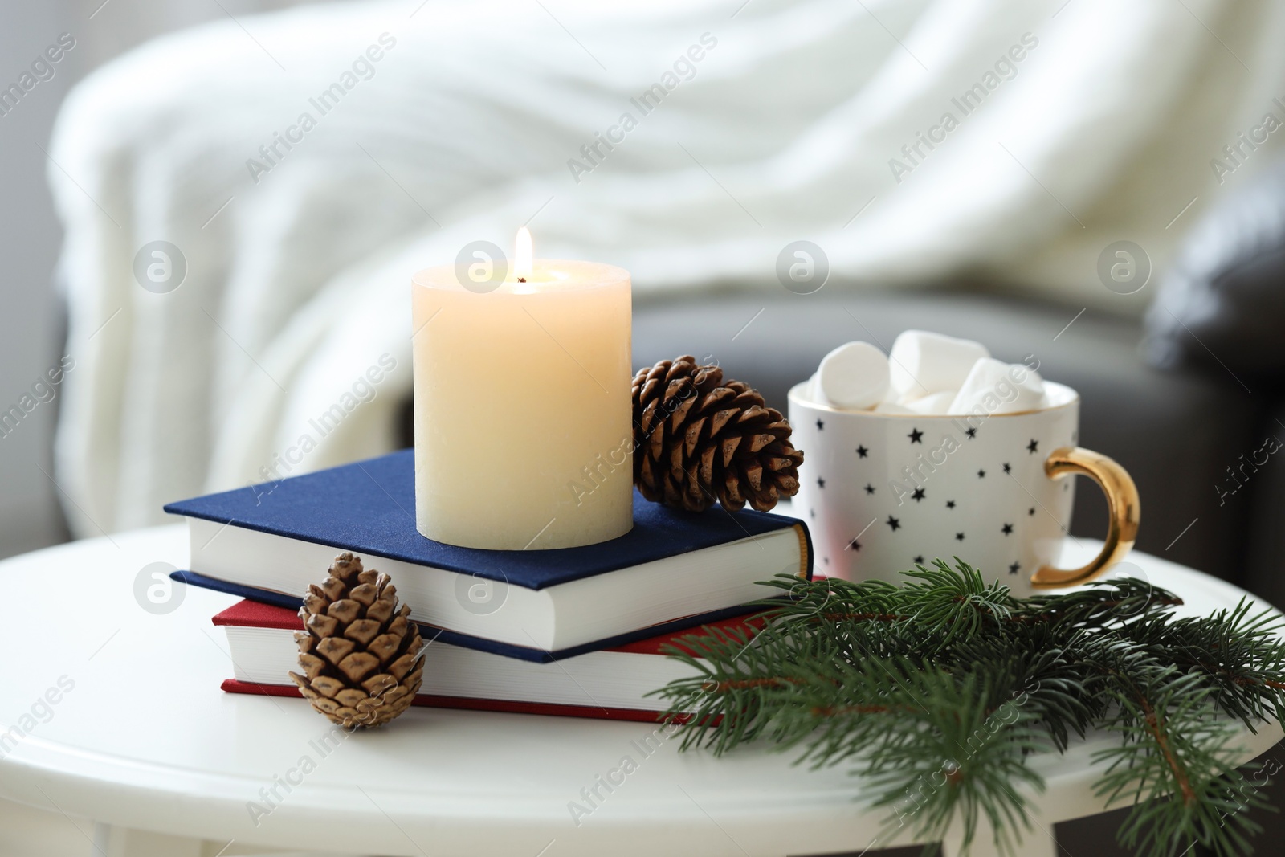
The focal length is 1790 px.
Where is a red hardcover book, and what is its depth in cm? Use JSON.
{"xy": [479, 671], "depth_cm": 55.3}
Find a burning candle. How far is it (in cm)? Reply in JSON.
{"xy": [522, 402], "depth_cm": 55.0}
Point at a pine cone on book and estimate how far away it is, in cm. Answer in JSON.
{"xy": [357, 648], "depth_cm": 52.3}
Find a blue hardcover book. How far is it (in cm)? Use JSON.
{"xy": [488, 578], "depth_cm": 52.8}
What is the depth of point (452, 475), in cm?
55.9
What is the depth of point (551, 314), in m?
0.546
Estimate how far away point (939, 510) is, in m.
0.626
